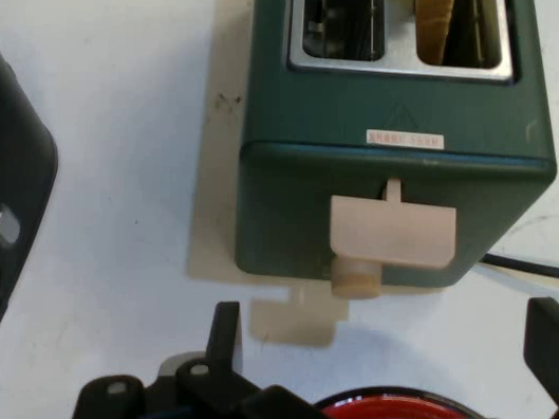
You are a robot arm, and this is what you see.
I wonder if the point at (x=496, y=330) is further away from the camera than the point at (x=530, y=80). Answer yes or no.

Yes

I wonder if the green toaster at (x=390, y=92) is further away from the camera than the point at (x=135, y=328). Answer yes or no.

No

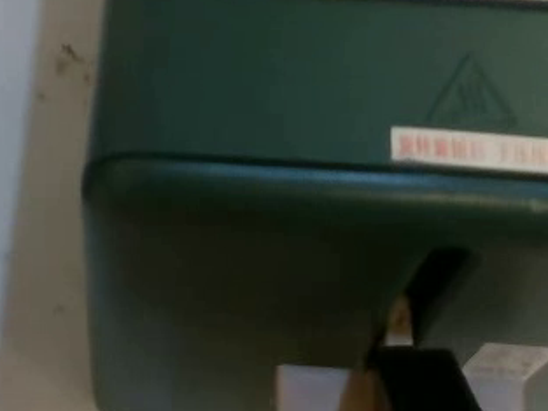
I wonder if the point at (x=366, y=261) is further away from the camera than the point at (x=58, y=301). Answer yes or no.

No

